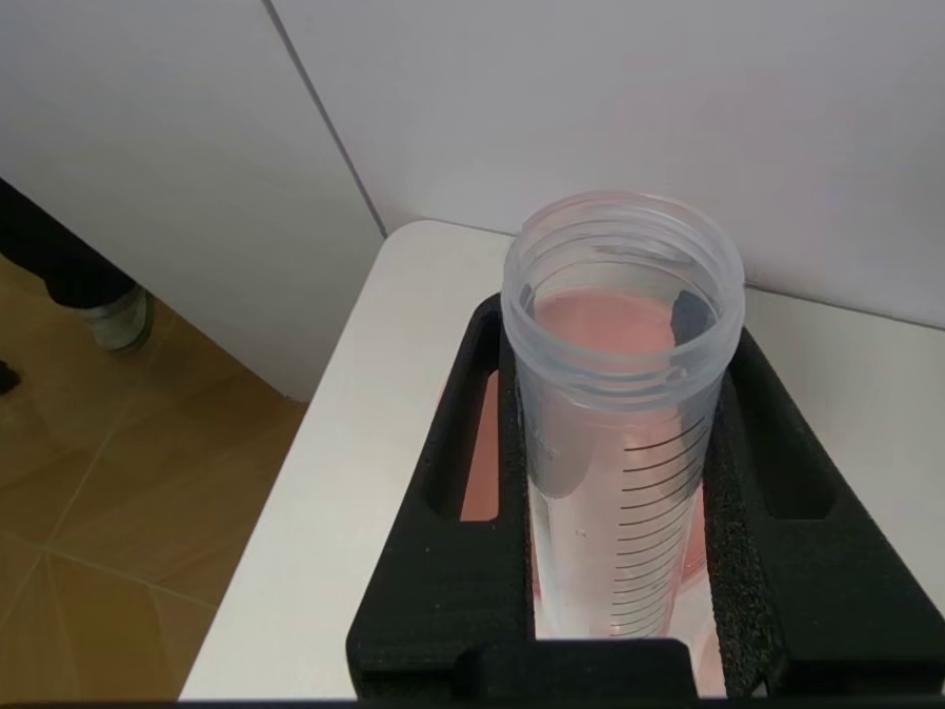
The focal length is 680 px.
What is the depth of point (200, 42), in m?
0.342
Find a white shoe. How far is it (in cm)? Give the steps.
Location: (118, 320)
Edge pixels: (112, 302), (131, 351)
Size in pixels = √((131 - 112)² + (351 - 302)²) = 53 px
Actual size ≈ 10.1 cm
Distance from the camera = focal length × actual size / size in pixels = 680 × 10.1 / 53 = 129.6 cm
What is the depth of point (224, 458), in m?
1.191
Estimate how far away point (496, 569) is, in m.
0.072
